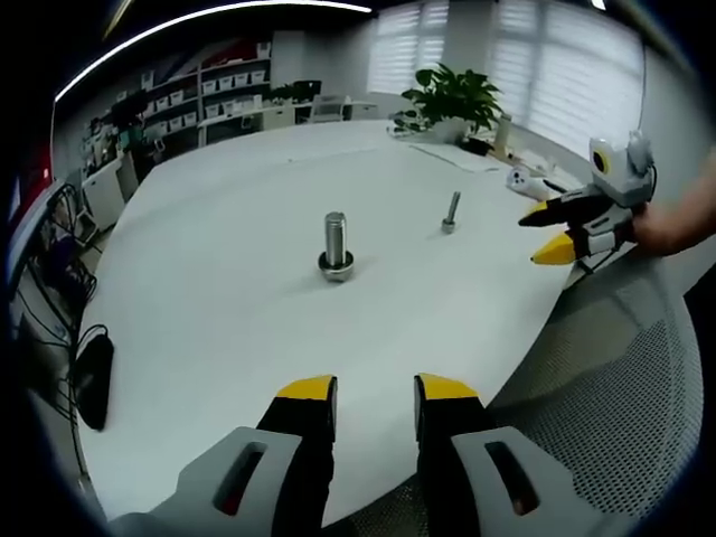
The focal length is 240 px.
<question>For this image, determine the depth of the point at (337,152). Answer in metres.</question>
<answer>It's roughly 0.581 metres from the lens.</answer>
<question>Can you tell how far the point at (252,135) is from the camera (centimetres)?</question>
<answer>It's about 79.8 centimetres away.</answer>
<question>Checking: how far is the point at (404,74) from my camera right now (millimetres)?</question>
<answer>Looks like 2522 millimetres.</answer>
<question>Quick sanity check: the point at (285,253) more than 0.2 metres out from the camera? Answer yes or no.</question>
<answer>Yes</answer>
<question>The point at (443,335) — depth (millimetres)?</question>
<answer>Approximately 203 millimetres.</answer>
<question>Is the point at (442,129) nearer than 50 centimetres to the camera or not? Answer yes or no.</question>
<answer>No</answer>
